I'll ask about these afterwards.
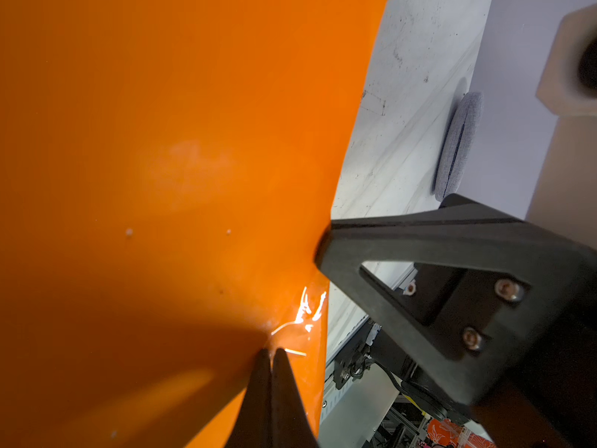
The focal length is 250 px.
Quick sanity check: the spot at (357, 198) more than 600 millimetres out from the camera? nope
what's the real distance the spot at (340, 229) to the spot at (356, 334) 349 millimetres
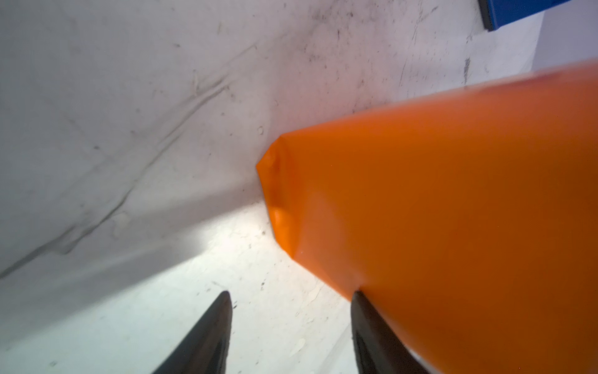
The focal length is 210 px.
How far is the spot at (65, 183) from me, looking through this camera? 78 millimetres
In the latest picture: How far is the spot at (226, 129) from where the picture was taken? 107 millimetres
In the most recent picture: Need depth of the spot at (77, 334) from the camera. 90 millimetres
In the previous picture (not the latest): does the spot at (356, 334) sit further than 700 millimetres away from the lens nope
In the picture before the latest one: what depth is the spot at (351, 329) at 378 millimetres
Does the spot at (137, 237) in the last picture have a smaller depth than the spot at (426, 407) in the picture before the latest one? yep
